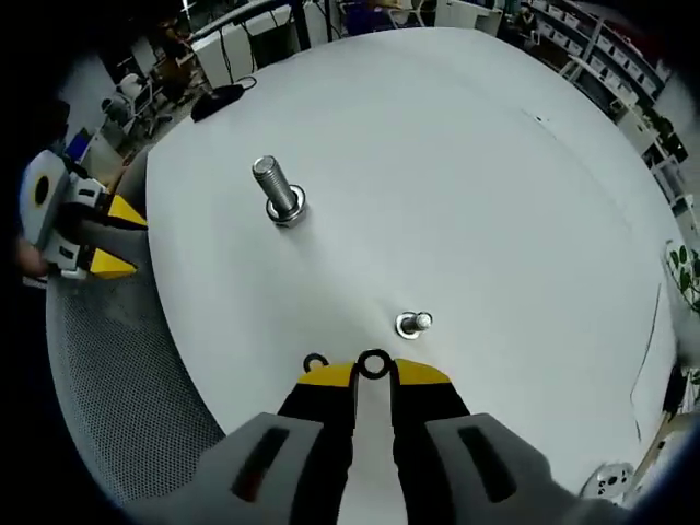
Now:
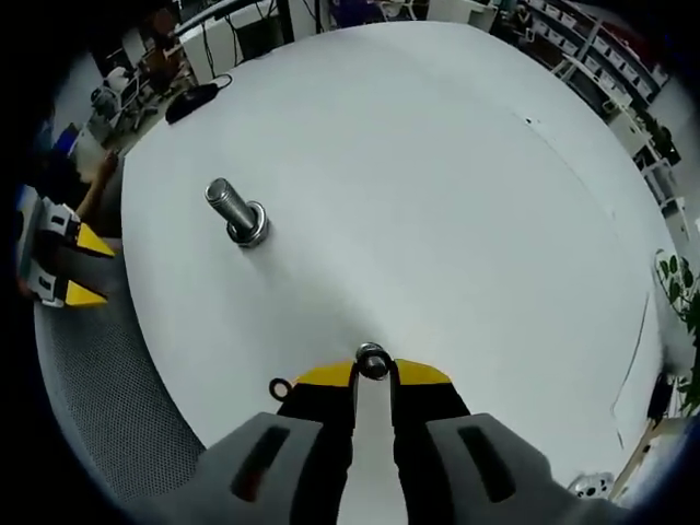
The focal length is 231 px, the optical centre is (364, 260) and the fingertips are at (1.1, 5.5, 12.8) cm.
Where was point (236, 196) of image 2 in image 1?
[281, 175]
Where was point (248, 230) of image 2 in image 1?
[287, 210]
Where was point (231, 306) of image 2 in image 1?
[265, 285]
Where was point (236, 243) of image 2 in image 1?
[274, 222]
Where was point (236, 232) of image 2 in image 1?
[276, 211]
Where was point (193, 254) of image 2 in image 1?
[225, 236]
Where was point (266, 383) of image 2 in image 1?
[299, 360]
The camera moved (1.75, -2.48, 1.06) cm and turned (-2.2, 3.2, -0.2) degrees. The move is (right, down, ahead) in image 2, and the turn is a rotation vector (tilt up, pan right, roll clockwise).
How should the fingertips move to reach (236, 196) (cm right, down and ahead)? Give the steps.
In image 1: (281, 175)
Lens distortion: large, but it has little effect on this depth
Without the rotation = (281, 175) rotated by (2.2, -3.2, 0.2) degrees = (265, 162)
Parallax in y = 162 - 196 = -34 px
Pixels from centre = 162 - 260 = -98 px
Depth = (focal length * move down - pixels from centre * move ahead) / parallax = (231 * (-2.48) - (-98) * 1.06) / (-34) = (-572.88 - (-103.88)) / (-34) = -469 / (-34) = 13.8 cm
Right of the camera ~ -8.9 cm
Down from the camera ~ -4.4 cm
From the fingertips = (right, down, depth) - fingertips = (-8.9, -4.4, 13.8) - (1.1, 5.5, 12.8) = (-10.0, -9.9, 1.0) cm
Would the fingertips close on that exact spot? no
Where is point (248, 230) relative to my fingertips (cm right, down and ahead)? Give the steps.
In image 1: (287, 210)
Lens distortion: small
Without the rotation = (287, 210) rotated by (2.2, -3.2, 0.2) degrees = (272, 199)
Parallax in y = 199 - 230 = -31 px
Pixels from centre = 199 - 260 = -61 px
Depth = (focal length * move down - pixels from centre * move ahead) / parallax = (231 * (-2.48) - (-61) * 1.06) / (-31) = (-572.88 - (-64.66)) / (-31) = -508.22 / (-31) = 16.4 cm
Right of the camera ~ -9.1 cm
Down from the camera ~ -2.4 cm
From the fingertips = (right, down, depth) - fingertips = (-9.1, -2.4, 16.4) - (1.1, 5.5, 12.8) = (-10.2, -7.9, 3.6) cm
Would the fingertips close on that exact spot? no
